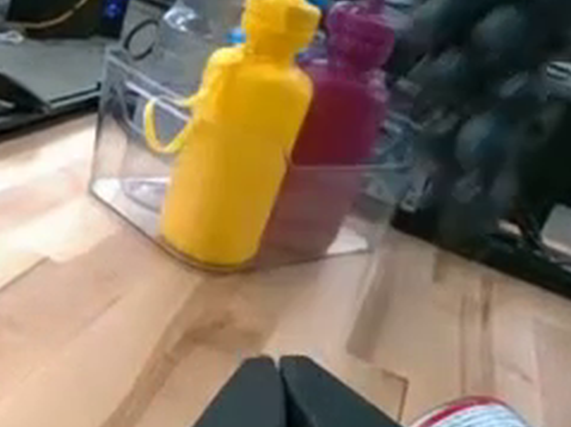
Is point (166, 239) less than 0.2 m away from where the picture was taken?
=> no
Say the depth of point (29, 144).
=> roughly 61.1 cm
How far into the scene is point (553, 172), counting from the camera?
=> roughly 102.9 cm
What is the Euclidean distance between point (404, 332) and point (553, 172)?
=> roughly 56.8 cm
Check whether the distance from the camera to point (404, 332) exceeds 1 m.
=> no
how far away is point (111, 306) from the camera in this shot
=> roughly 42.9 cm
